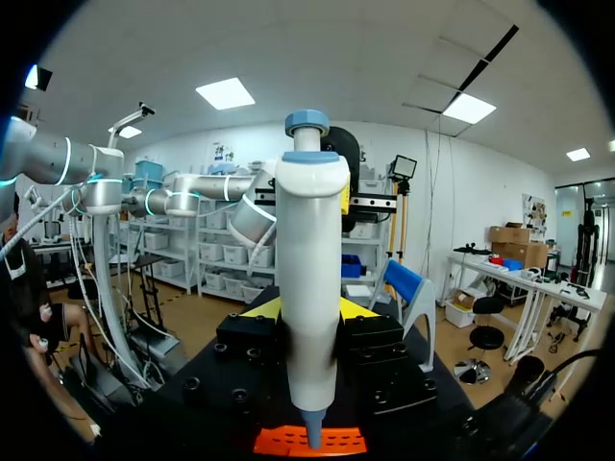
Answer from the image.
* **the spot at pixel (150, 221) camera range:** 8.5 feet
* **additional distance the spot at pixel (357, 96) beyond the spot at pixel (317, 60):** 1.9 feet
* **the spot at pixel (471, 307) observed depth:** 5.4 feet
